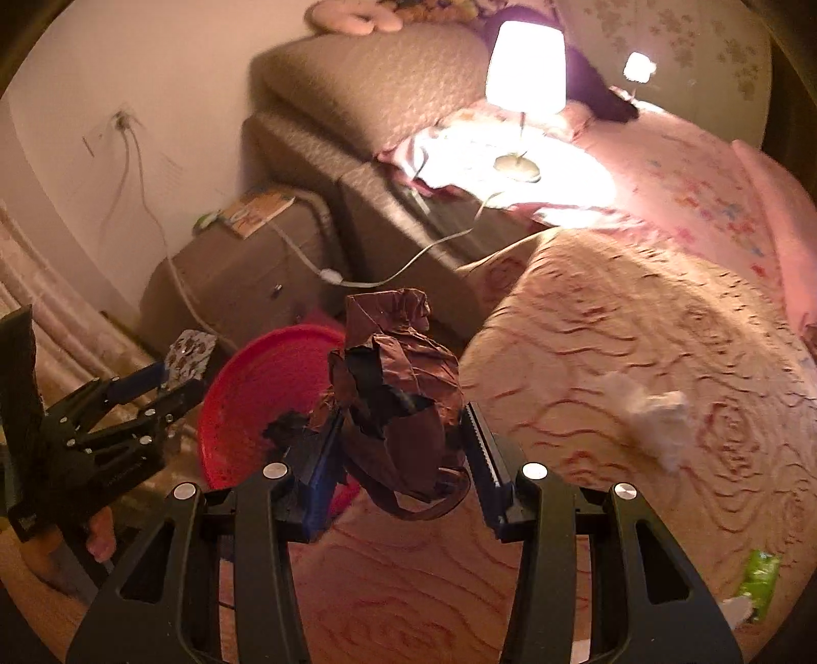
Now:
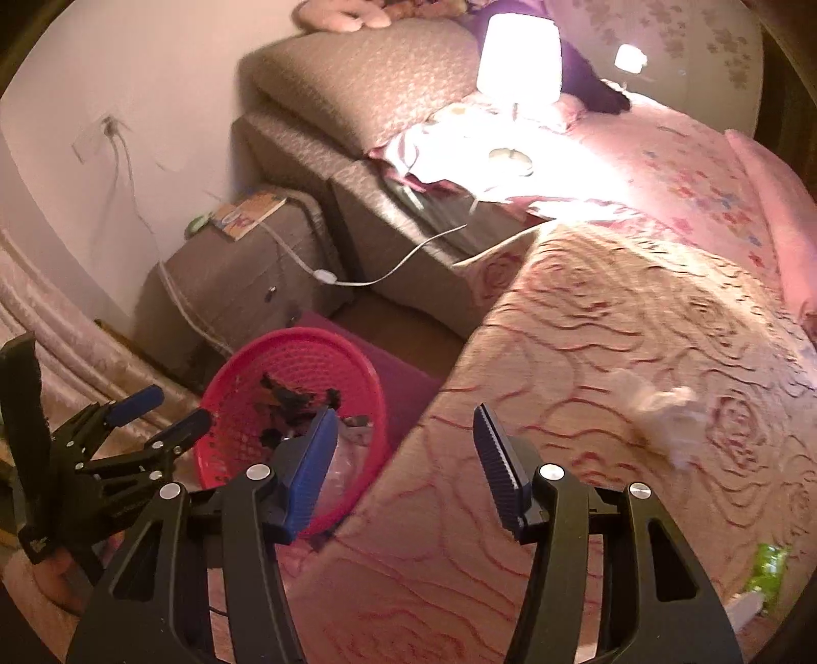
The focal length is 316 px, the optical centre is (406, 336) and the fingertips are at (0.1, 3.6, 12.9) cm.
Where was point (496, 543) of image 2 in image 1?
[488, 535]
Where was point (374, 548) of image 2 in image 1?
[369, 536]
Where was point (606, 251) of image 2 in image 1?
[605, 258]
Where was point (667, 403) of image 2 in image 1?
[658, 406]
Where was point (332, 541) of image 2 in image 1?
[330, 530]
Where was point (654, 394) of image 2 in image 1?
[646, 397]
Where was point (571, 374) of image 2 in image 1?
[565, 376]
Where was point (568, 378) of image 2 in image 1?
[562, 379]
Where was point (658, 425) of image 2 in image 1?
[649, 427]
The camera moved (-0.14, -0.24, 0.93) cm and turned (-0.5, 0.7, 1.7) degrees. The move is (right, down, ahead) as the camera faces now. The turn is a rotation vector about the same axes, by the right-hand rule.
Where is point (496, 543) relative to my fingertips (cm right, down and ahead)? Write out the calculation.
In image 1: (488, 535)
Lens distortion: too large to triangulate
Depth ≈ 13.1 cm
Right of the camera ≈ 4.6 cm
Down from the camera ≈ 10.6 cm
Offset = (right, down, depth) − fingertips = (4.6, 10.6, 13.1) − (0.1, 3.6, 12.9) = (4.5, 7.0, 0.2) cm
Would the fingertips close on that exact spot? no
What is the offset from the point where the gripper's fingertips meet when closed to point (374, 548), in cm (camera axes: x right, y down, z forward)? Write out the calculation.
In image 1: (369, 536)
Lens distortion: too large to triangulate
Depth ≈ 13.8 cm
Right of the camera ≈ -1.7 cm
Down from the camera ≈ 11.1 cm
Offset = (right, down, depth) − fingertips = (-1.7, 11.1, 13.8) − (0.1, 3.6, 12.9) = (-1.8, 7.5, 0.9) cm
Would the fingertips close on that exact spot? no
